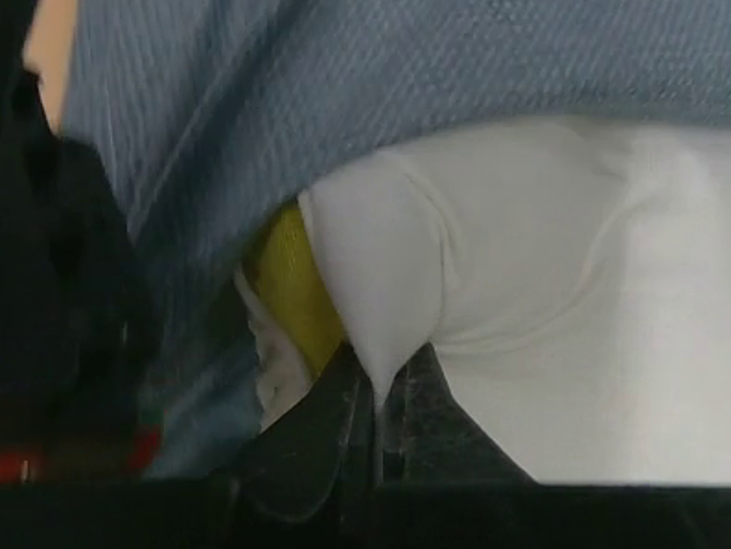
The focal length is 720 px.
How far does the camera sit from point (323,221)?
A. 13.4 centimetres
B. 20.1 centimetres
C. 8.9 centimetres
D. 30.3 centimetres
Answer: A
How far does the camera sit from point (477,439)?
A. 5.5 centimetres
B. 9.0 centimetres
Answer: B
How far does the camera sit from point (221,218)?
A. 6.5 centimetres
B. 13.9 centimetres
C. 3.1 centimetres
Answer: B
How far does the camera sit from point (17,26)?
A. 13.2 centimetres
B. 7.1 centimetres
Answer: B
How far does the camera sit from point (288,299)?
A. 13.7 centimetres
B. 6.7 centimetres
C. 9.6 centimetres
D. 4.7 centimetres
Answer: A
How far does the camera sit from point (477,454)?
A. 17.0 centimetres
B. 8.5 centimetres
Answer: B
